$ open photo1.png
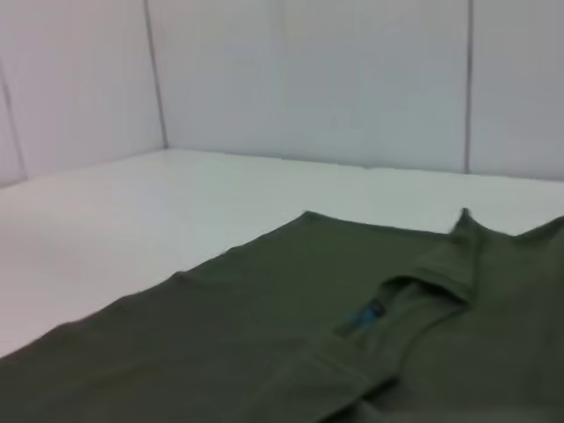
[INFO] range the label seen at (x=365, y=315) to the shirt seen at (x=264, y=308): 0.094 m.
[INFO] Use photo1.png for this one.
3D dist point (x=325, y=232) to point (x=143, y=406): 0.370 m.
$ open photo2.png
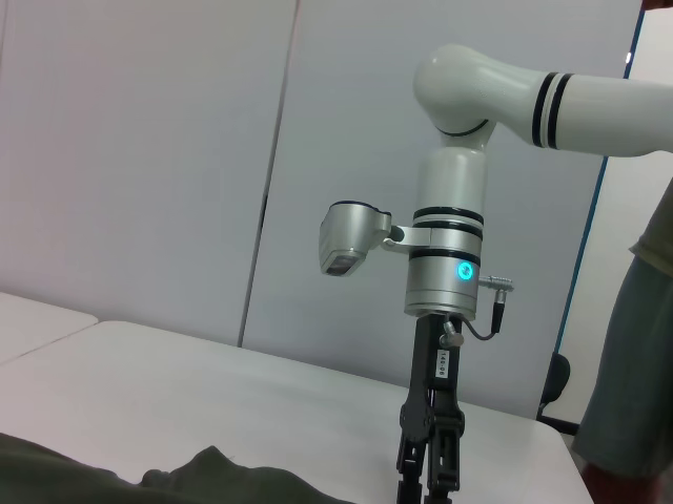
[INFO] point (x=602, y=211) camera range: 2.453 m.
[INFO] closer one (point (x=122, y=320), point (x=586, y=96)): Point (x=586, y=96).
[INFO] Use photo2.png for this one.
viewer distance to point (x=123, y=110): 0.837 m.
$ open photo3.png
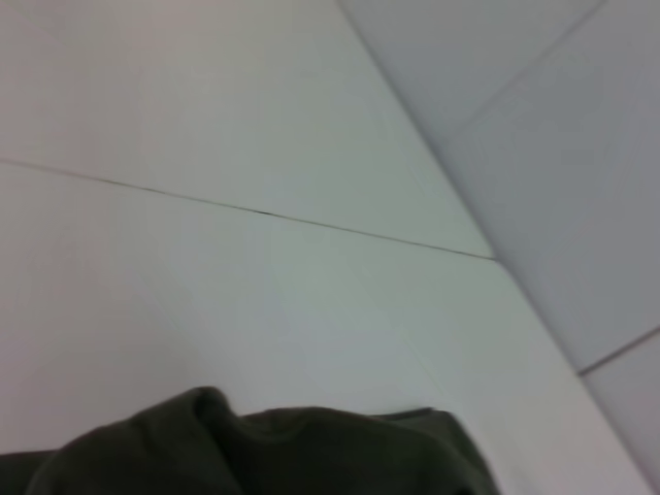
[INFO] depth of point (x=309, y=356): 0.450 m.
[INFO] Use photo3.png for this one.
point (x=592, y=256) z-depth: 0.828 m.
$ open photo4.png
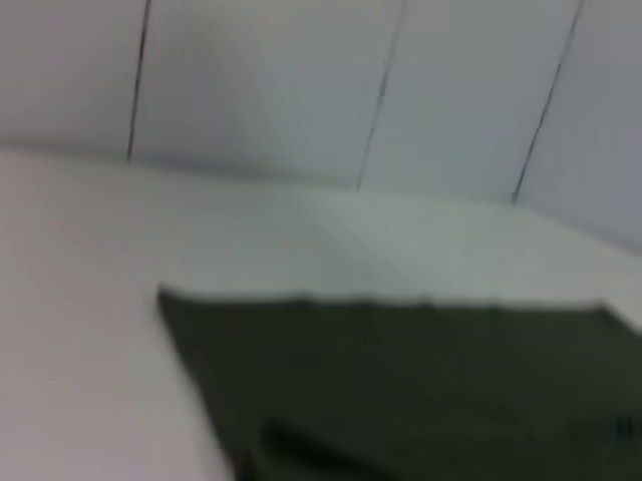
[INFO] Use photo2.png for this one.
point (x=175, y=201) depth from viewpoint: 0.843 m.
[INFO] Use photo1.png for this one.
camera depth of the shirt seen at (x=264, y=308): 0.500 m.
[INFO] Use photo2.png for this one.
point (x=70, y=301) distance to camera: 0.886 m.
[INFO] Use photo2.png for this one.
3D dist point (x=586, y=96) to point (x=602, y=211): 2.171 m.
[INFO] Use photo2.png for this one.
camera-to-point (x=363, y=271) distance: 0.816 m.
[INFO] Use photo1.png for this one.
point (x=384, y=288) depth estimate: 0.511 m.
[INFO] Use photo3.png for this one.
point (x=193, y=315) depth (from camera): 0.394 m.
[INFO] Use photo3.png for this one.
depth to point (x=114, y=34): 0.538 m.
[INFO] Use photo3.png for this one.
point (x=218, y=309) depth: 0.413 m.
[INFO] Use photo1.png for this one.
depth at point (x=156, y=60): 1.348 m.
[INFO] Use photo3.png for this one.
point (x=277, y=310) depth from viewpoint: 0.457 m.
